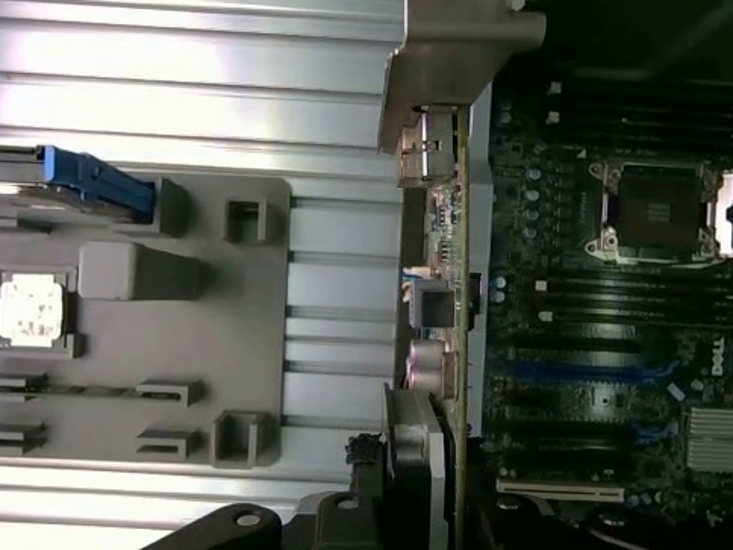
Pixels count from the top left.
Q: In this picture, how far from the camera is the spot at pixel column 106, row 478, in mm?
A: 435mm
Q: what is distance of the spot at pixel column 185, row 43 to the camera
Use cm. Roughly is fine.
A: 44cm
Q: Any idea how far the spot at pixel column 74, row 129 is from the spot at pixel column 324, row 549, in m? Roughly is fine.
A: 0.44m
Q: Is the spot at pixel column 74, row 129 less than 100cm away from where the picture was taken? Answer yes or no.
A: yes
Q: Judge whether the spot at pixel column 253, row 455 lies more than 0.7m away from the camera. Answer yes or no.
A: no
